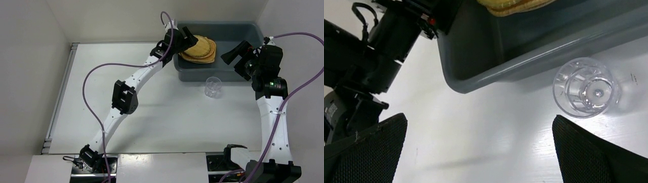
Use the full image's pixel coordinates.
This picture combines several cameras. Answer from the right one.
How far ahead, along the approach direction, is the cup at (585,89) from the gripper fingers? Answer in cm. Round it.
19 centimeters.
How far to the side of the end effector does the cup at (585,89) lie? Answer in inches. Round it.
Right by 7 inches.
